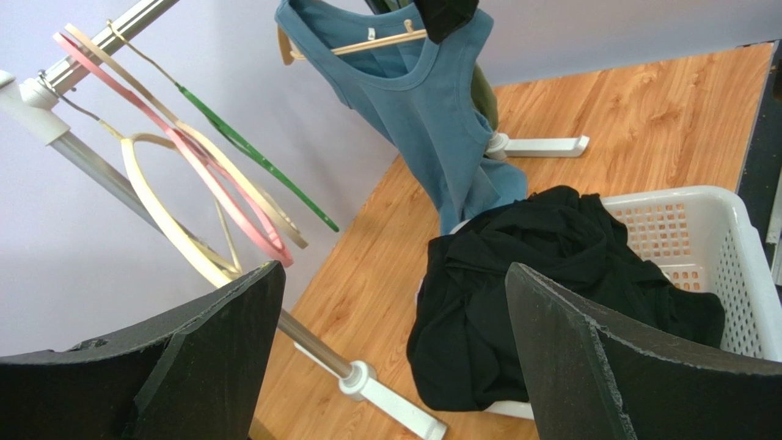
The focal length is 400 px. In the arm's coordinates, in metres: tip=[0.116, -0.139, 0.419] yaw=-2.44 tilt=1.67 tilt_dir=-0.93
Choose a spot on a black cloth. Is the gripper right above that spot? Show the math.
Black cloth: pixel (555, 233)
Where the gripper would land: below the image
Error right in the image: about 0.042 m
Error up in the image: about 0.226 m
Image right, in the arm's axes = (cos(yaw), sin(yaw)) = (cos(-2.44), sin(-2.44)) = (-0.764, -0.645)
Image up, in the arm's axes = (-sin(yaw), cos(yaw)) = (0.645, -0.764)
Move = error right * image right + error up * image up = 0.042 * (-0.764, -0.645) + 0.226 * (0.645, -0.764) = (0.114, -0.200) m
Target = tip + move = (0.116, -0.139) + (0.114, -0.200) = (0.230, -0.339) m
Distance to move = sqrt(0.114^2 + (-0.200)^2) = 0.230 m
Lined up (within 0.02 m)? 0.230 >= 0.02, so no
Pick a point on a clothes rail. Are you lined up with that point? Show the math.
Clothes rail: pixel (28, 101)
Where the gripper would land: below the image
Error right in the image: about -0.283 m
Error up in the image: about 0.215 m
Image right, in the arm's axes = (cos(yaw), sin(yaw)) = (cos(-2.44), sin(-2.44)) = (-0.764, -0.645)
Image up, in the arm's axes = (-sin(yaw), cos(yaw)) = (0.645, -0.764)
Move = error right * image right + error up * image up = -0.283 * (-0.764, -0.645) + 0.215 * (0.645, -0.764) = (0.355, 0.018) m
Target = tip + move = (0.116, -0.139) + (0.355, 0.018) = (0.471, -0.121) m
Distance to move = sqrt(0.355^2 + 0.018^2) = 0.355 m
Lined up (within 0.02 m)? 0.355 >= 0.02, so no
